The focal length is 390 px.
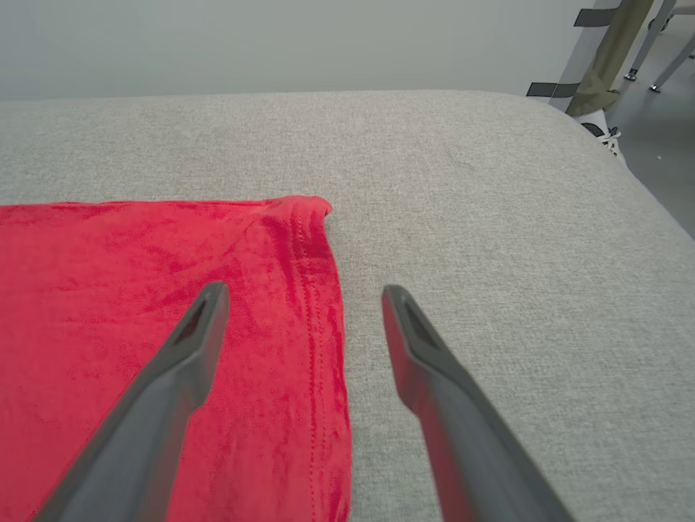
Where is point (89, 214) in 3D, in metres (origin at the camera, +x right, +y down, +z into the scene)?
(-0.159, -0.029, 0.217)

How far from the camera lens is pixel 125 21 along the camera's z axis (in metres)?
0.441

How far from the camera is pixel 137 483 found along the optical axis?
5.4cm

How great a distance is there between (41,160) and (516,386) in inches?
13.37

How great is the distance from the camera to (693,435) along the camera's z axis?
0.189 m

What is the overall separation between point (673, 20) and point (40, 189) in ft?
8.146

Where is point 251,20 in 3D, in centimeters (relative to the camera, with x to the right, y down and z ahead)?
(-12.2, -30.8, 47.5)

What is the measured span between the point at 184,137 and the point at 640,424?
32.9 centimetres

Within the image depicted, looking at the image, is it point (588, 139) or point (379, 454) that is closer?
point (379, 454)

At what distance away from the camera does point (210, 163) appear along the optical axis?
10.61 inches

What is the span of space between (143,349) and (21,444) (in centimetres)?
6.0

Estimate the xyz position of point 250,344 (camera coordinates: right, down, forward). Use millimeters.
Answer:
(-45, 39, 176)

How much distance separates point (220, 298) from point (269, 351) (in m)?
0.089

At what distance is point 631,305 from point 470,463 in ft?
0.710

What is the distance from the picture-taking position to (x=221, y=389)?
16.2cm

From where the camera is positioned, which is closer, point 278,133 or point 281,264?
point 281,264

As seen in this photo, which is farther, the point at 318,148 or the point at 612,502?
the point at 318,148

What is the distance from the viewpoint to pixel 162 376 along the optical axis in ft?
0.222

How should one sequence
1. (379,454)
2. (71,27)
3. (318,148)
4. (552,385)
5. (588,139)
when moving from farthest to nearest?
1. (71,27)
2. (588,139)
3. (318,148)
4. (552,385)
5. (379,454)

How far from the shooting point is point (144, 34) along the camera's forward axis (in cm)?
45.8

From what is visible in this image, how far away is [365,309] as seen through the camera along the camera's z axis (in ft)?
0.667

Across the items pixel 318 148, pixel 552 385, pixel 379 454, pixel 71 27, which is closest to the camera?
pixel 379 454

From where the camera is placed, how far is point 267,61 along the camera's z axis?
0.514 m
